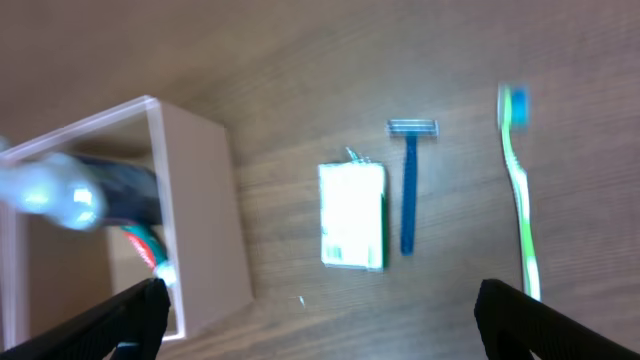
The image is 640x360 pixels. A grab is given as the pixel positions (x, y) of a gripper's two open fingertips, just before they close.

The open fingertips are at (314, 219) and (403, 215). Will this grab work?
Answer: Yes

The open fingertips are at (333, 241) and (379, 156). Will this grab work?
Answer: No

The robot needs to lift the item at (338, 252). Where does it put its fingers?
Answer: [[318, 214], [399, 214]]

